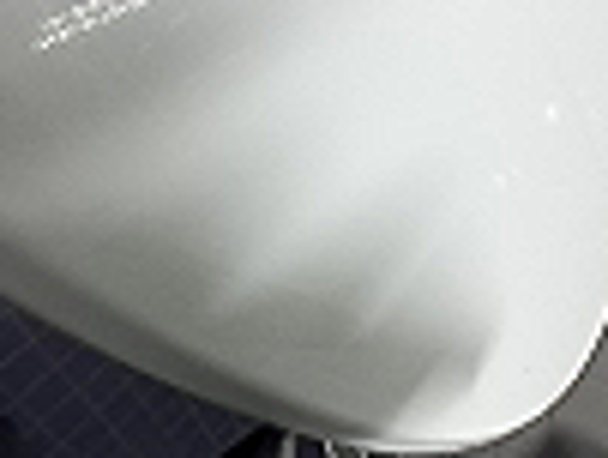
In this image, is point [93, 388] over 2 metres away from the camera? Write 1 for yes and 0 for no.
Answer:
0
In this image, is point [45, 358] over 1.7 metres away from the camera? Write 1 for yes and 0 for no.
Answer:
0
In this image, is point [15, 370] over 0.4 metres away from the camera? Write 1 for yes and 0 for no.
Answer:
1
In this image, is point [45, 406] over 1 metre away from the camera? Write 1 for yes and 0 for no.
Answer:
0
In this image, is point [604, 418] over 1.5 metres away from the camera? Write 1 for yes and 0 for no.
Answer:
0
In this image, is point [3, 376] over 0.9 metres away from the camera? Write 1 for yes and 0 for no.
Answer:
0
